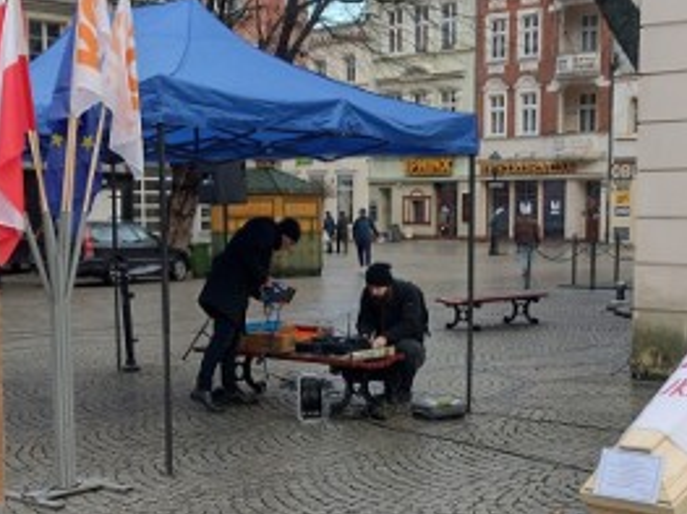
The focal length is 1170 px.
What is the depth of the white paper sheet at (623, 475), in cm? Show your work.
Opposite edges: (593, 476), (661, 476)
Physical span ≈ 32.2 cm
Span in pixels = 661 - 593 = 68 px
Distance = focal length · physical span / span in pixels = 1170 · 32.2 / 68 = 554.0 cm
